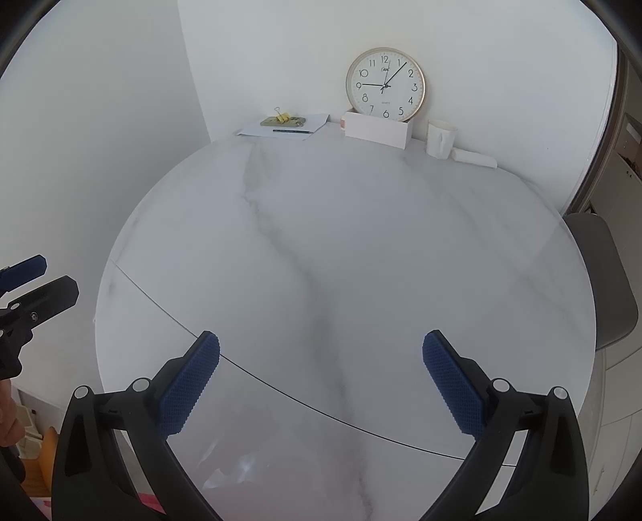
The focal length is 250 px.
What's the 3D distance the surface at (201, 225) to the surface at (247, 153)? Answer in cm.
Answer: 31.5 cm
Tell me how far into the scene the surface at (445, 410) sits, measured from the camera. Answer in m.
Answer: 0.249 m
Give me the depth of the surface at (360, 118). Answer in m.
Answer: 0.624 m
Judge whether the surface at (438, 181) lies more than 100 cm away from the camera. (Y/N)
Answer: N
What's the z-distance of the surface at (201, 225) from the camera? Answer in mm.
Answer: 489 mm
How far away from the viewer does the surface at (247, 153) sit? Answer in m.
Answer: 0.676 m
